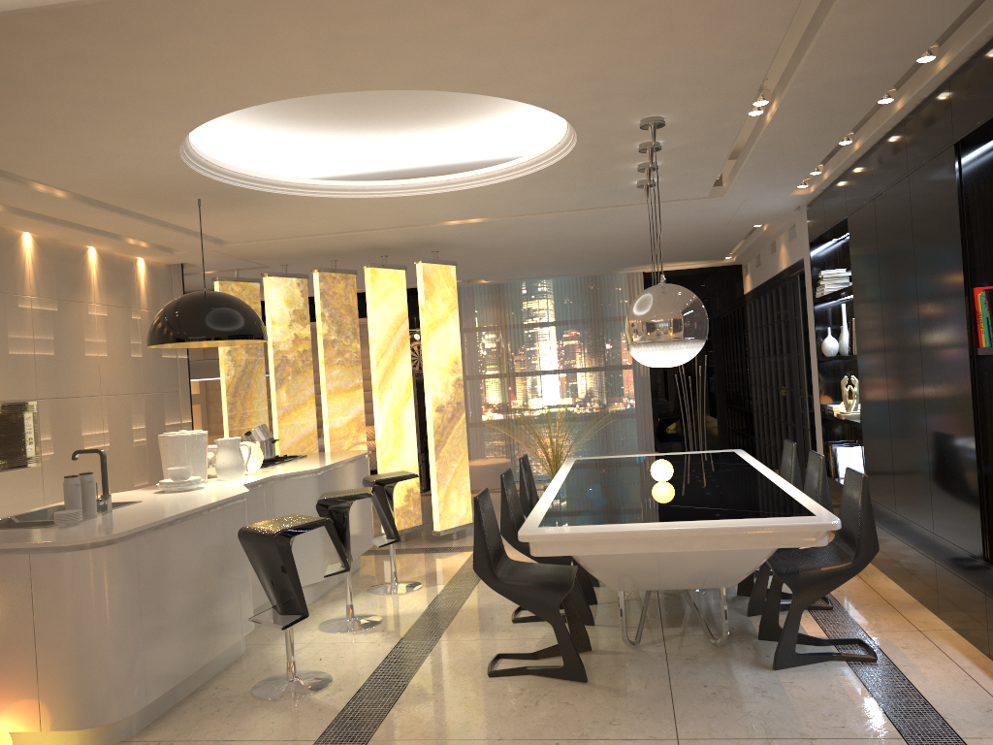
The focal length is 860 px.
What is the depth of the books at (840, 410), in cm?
670.6
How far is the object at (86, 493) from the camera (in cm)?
397.3
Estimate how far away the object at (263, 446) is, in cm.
642.7
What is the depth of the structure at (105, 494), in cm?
410.3
